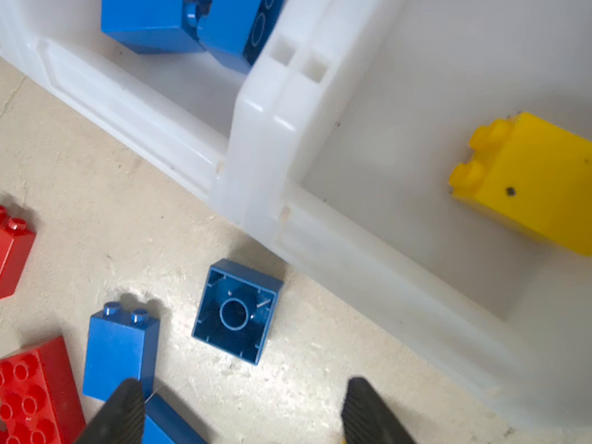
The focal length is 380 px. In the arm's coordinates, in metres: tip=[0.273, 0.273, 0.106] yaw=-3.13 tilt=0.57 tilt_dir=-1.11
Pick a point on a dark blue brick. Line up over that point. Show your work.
Dark blue brick: at (237, 312)
Spot straight below the gripper: (291, 307)
Gap right in the image ~ -0.022 m
Gap up in the image ~ 0.000 m
Image right, in the arm's axes = (cos(yaw), sin(yaw)) = (cos(-3.13), sin(-3.13)) = (-1.000, -0.012)
Image up, in the arm's axes = (-sin(yaw), cos(yaw)) = (0.012, -1.000)
Move = gap right * image right + gap up * image up = -0.022 * (-1.000, -0.012) + 0.000 * (0.012, -1.000) = (0.022, 0.000) m
New position = tip + move = (0.273, 0.273) + (0.022, 0.000) = (0.295, 0.273) m
Distance to move = sqrt(0.022**2 + 0.000**2) = 0.022 m
Lined up to begin with (within 0.02 m)? 0.022 >= 0.02, so no
